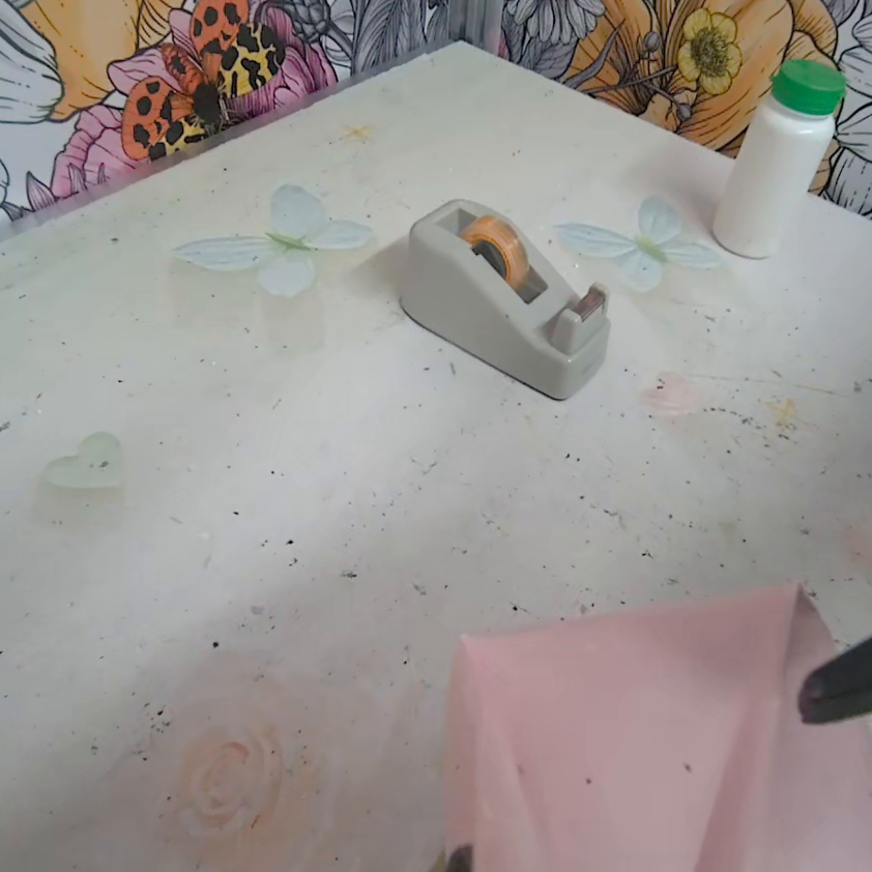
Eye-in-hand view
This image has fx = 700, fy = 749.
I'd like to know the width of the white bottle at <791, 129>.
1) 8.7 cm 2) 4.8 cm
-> 2) 4.8 cm
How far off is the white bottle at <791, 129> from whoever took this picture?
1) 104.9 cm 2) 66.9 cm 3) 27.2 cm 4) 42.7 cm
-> 4) 42.7 cm
